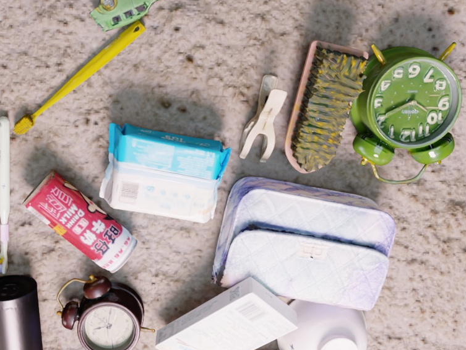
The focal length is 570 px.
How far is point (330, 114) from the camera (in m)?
0.60
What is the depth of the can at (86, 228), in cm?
66.2
